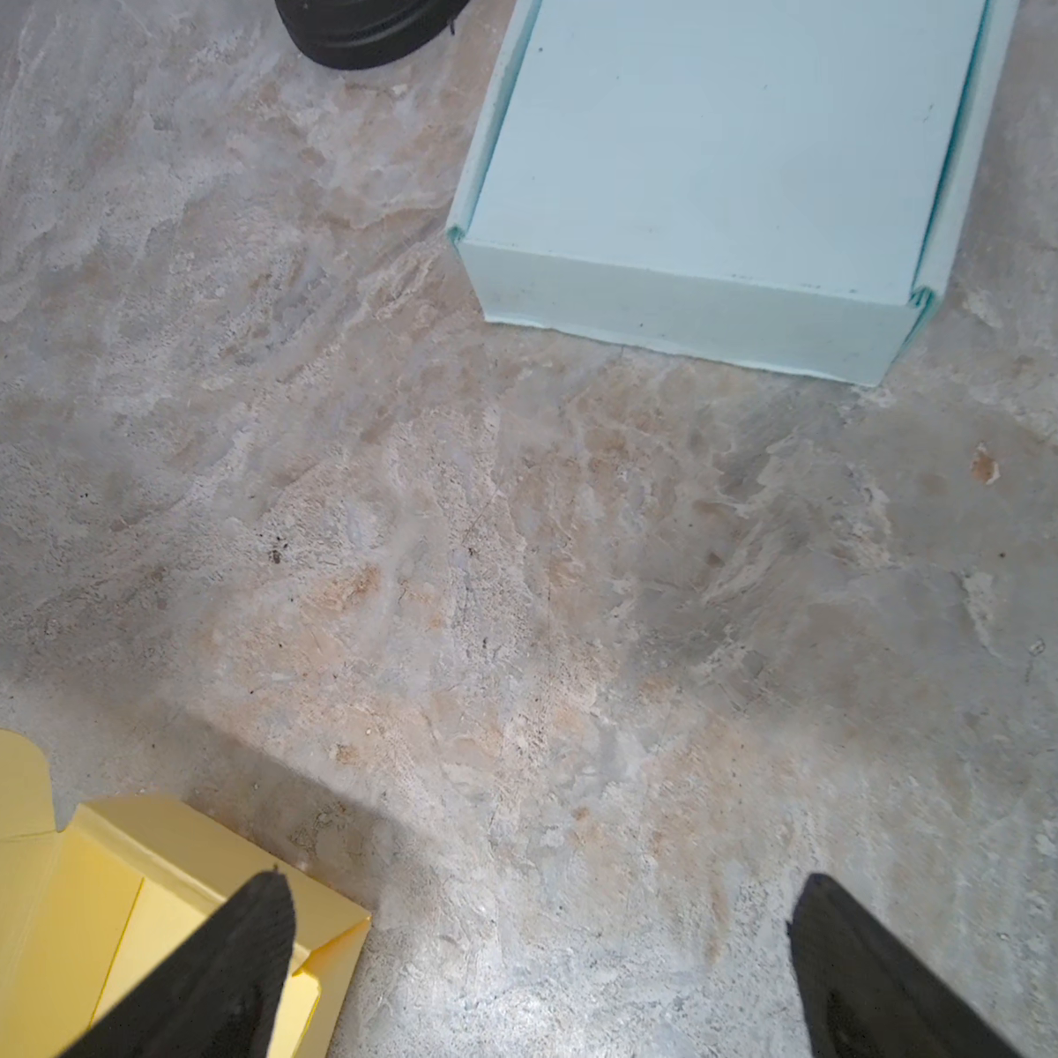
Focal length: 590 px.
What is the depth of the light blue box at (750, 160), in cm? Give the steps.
True span ≈ 15.7 cm
Opposite edges: (480, 114), (968, 197)
Span in pixels = √((968 − 480)² + (197 − 114)²) = 495 px
Distance from the camera = focal length × true span ÷ span in pixels = 590 × 15.7 ÷ 495 = 18.7 cm
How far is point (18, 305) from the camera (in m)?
0.33
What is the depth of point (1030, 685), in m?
0.18
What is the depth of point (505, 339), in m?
0.24
